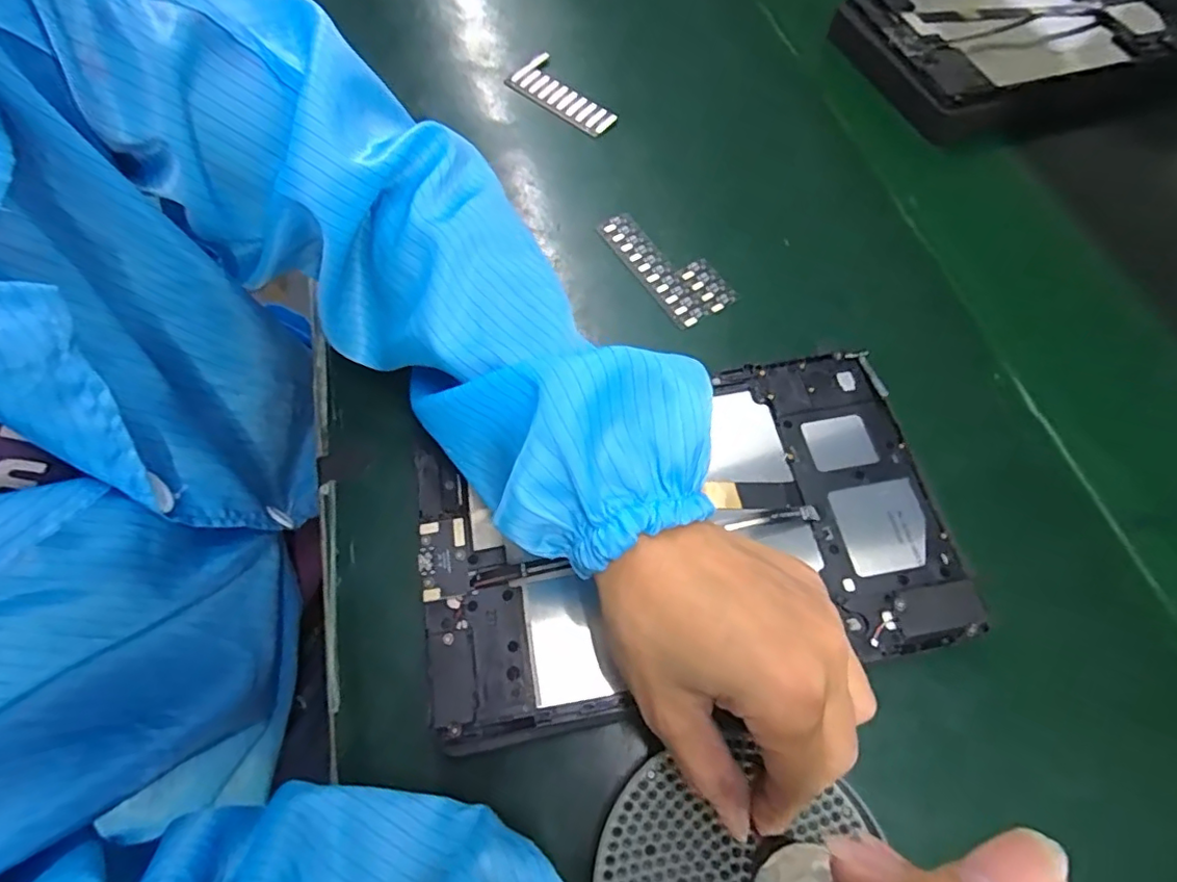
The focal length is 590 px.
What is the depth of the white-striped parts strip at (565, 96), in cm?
45.5
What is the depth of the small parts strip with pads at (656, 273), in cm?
37.8
